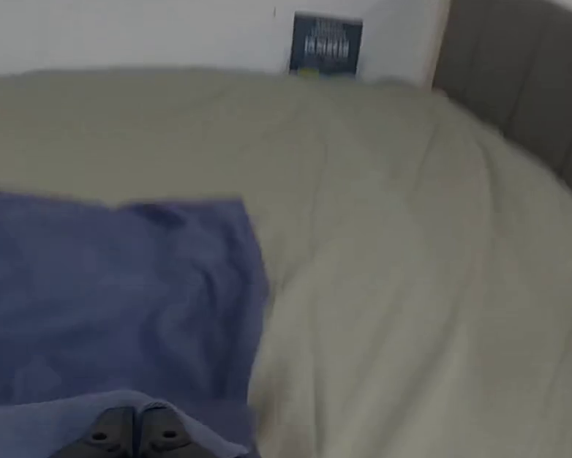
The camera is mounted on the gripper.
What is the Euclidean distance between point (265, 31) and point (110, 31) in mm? About 369 millimeters.
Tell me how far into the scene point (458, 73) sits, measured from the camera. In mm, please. About 858 millimeters.
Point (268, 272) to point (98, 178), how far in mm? Straight line: 234 millimeters.
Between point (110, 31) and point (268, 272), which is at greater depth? Point (110, 31) lies farther out.
